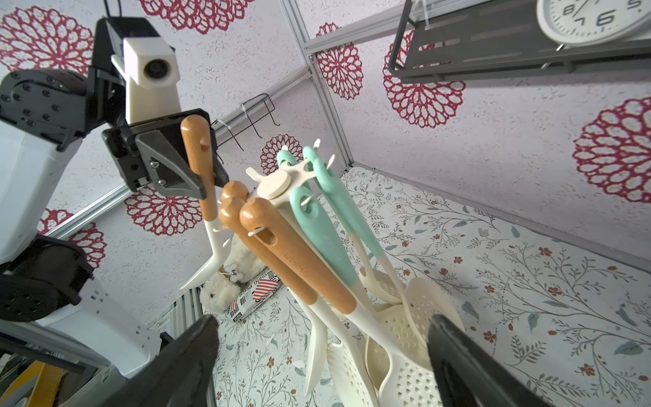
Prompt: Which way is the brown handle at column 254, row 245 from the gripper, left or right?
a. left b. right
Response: a.

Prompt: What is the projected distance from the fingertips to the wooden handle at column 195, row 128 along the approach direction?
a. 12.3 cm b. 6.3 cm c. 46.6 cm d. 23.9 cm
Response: a.

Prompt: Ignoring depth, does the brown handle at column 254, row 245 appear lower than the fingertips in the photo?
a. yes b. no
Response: b.

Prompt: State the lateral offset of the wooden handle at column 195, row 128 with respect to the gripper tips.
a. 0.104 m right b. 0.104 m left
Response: b.

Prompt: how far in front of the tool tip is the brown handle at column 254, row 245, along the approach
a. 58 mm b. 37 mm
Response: a.

